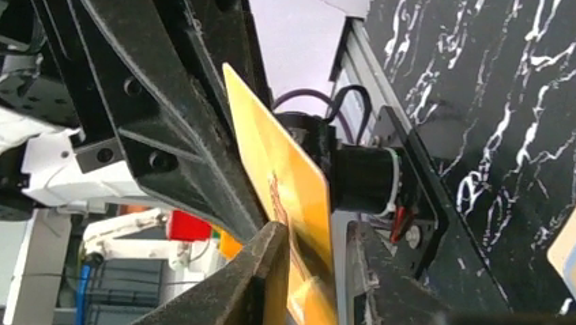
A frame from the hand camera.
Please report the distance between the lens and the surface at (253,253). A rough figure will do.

12 cm

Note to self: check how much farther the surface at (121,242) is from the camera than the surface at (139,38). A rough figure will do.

157 cm

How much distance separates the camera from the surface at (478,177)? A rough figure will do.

41 cm

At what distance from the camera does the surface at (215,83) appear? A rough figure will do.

18 cm

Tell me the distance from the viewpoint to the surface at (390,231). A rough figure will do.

55 cm

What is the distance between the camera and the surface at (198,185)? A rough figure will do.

21 cm

